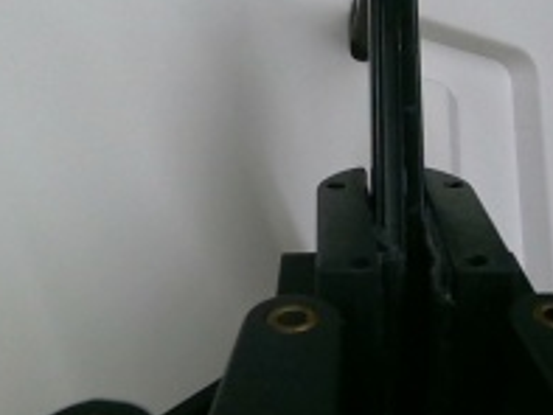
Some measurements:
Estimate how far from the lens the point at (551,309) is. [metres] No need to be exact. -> 0.07 m
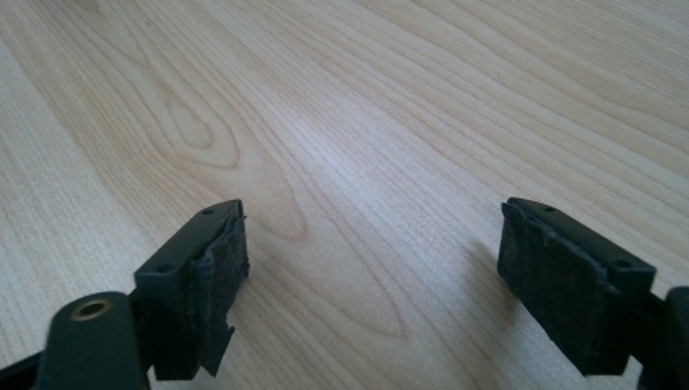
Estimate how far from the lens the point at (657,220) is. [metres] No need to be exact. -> 0.11 m
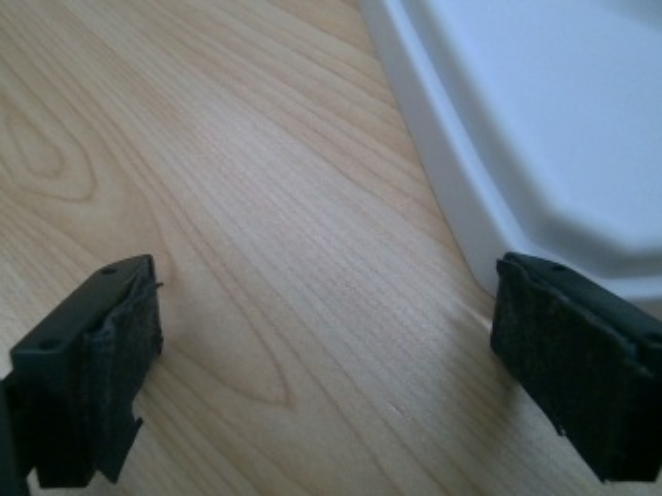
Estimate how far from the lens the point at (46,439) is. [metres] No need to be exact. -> 0.06 m
